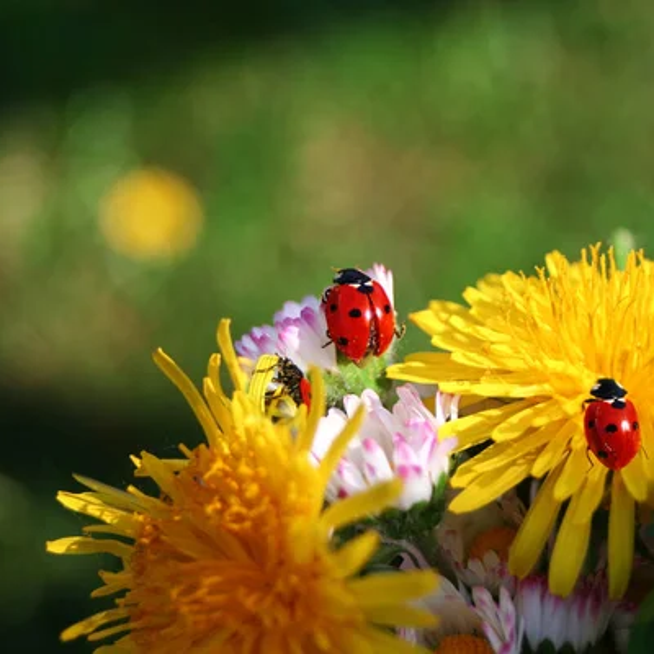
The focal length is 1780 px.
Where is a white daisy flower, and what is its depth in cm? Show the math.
Position in the image: (301, 332)
Edge pixels: (244, 362), (393, 285)
Size in the image = sqrt((393 - 244)**2 + (362 - 285)**2) = 168 px
Real size ~ 1.3 cm
Depth = focal length * real size / size in the image = 1780 * 1.3 / 168 = 13.8 cm
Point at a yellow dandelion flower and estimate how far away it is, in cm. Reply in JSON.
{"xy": [558, 373], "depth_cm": 12.6}
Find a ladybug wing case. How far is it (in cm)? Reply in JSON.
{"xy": [349, 321], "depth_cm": 13.2}
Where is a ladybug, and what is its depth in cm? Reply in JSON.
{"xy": [358, 314], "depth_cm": 13.2}
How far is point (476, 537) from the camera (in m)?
0.128
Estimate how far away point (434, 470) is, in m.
0.122
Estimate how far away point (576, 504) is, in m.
0.120
